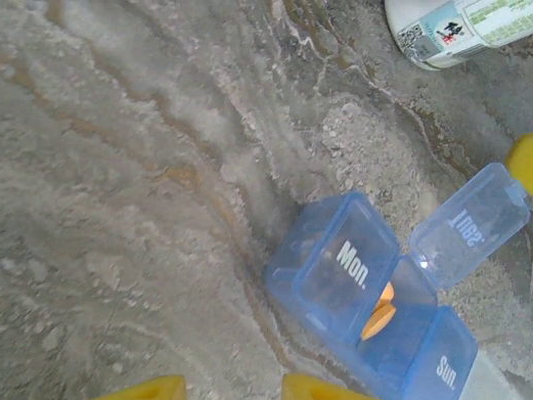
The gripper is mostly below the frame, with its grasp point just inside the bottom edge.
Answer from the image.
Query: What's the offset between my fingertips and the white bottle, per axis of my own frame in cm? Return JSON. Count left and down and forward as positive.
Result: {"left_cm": -7.6, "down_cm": -7.9, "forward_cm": 10.0}
